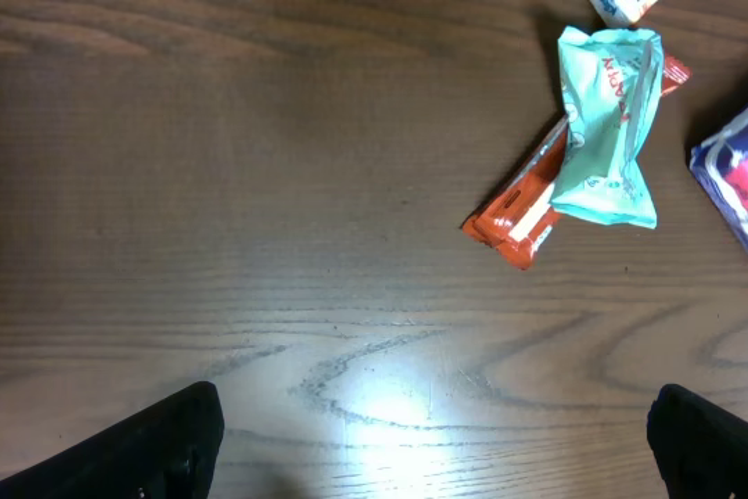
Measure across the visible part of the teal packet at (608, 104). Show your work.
Physical size ≈ 12.1 cm
Endpoints: (603, 223), (612, 29)
Size in pixels = √((612 − 603)² + (223 − 29)²) = 194 px
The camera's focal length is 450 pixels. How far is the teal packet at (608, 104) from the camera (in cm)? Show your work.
Distance = focal length × physical size ÷ size in pixels = 450 × 12.1 ÷ 194 = 28.1 cm
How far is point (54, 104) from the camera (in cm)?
25.1
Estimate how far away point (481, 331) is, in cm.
31.8
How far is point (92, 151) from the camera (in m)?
0.26
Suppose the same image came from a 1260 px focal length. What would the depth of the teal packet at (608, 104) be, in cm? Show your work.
Distance = focal length × physical size ÷ size in pixels = 1260 × 12.1 ÷ 194 = 78.6 cm
